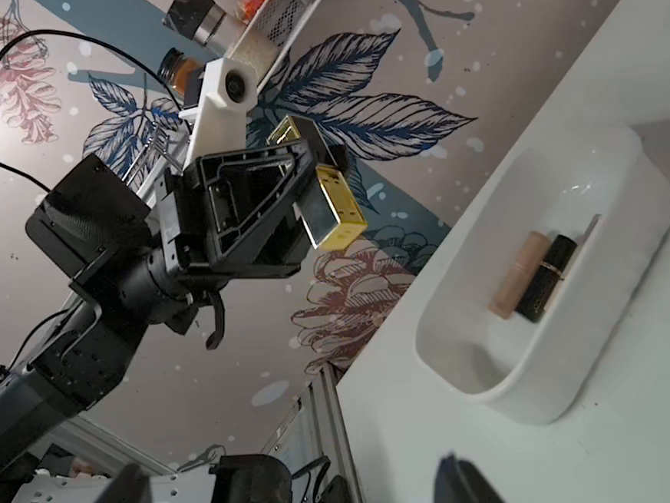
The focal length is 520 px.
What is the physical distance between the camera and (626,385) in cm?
39.5

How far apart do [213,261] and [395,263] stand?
0.53 metres

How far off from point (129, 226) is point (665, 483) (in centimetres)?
36.9

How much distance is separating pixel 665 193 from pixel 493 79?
37.6cm

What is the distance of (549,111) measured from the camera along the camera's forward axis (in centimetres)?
66.5

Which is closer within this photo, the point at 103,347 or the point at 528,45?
the point at 103,347

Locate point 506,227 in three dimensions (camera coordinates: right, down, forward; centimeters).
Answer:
(17.4, -2.6, 54.8)

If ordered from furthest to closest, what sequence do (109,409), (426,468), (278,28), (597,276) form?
(109,409)
(278,28)
(426,468)
(597,276)

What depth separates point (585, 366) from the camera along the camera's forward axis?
0.41 m

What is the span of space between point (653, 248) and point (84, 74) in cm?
67.7

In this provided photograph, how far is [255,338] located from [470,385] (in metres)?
0.41

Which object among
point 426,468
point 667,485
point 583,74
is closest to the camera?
point 667,485

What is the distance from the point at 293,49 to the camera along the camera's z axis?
69.6cm

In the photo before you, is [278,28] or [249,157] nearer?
[249,157]

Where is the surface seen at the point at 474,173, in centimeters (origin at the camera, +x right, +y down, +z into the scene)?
(20.3, -11.2, 77.6)

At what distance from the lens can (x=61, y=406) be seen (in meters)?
0.39

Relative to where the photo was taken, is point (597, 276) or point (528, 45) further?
point (528, 45)

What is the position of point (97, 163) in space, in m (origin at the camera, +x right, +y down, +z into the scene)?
(-0.168, -0.058, 0.346)

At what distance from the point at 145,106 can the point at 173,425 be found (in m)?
0.47

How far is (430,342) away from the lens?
0.53 m

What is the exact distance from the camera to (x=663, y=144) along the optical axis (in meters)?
0.48

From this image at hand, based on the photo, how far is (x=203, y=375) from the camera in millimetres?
819

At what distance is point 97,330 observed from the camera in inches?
14.23
